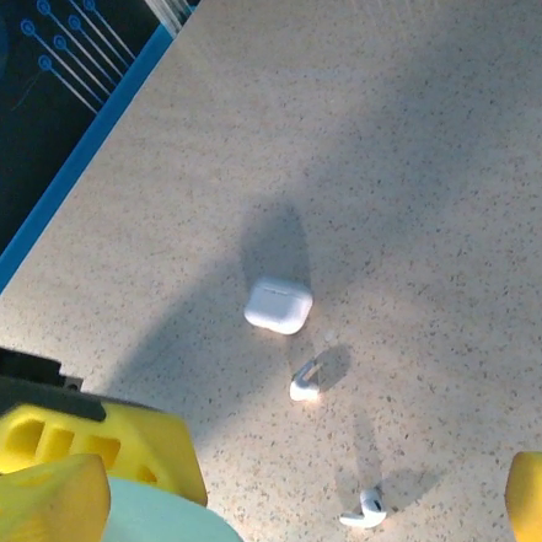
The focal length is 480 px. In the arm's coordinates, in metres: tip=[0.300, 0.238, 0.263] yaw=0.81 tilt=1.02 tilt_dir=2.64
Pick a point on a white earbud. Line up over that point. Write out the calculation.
White earbud: at (373, 506)
Going straight down, the gripper lands at: (466, 539)
Gap right in the picture ≈ -0.055 m
Gap up in the picture ≈ 0.020 m
Picture right, in the arm's axes = (cos(yaw), sin(yaw)) = (cos(0.81), sin(0.81)) = (0.689, 0.724)
Picture up, in the arm's axes = (-sin(yaw), cos(yaw)) = (-0.724, 0.689)
Move = gap right × picture right + gap up × picture up = -0.055 × (0.689, 0.724) + 0.020 × (-0.724, 0.689) = (-0.052, -0.026) m
New position = tip + move = (0.300, 0.238) + (-0.052, -0.026) = (0.248, 0.212) m
Distance to move = √((-0.052)² + (-0.026)²) = 0.058 m
Lined up before the move (within 0.02 m)? 0.058 ≥ 0.02, so no
